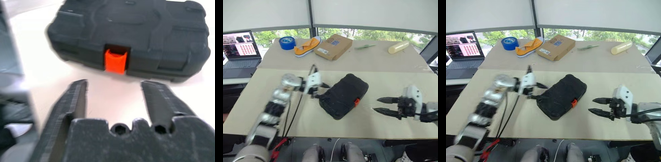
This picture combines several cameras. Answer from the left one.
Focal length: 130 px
As seen in the photo, which lies farther from the camera: the small orange latch at (116,61) or the spot at pixel (12,81)? the spot at pixel (12,81)
Of the spot at pixel (184,112) and the spot at pixel (81,45), which is a longer way from the camera? the spot at pixel (81,45)
Please tell me whether the spot at pixel (181,116) or the spot at pixel (6,11) is farther from the camera. the spot at pixel (6,11)
How far back from the lens is the spot at pixel (85,122)? In inches, please. 2.3 in
Give me the depth of the spot at pixel (113,49). In inches, please. 6.5 in
